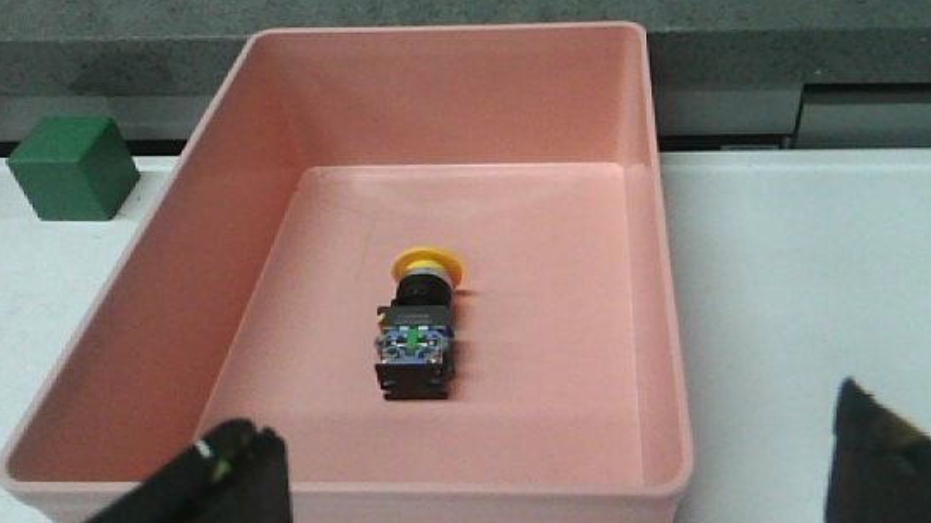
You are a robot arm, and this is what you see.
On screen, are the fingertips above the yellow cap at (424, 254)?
No.
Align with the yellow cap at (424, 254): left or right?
Left, as far as I can tell.
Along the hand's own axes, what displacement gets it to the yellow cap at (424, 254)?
Move 6.5 cm to the left, 9.6 cm down and 32.8 cm forward.
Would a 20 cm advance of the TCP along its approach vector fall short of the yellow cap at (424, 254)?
yes
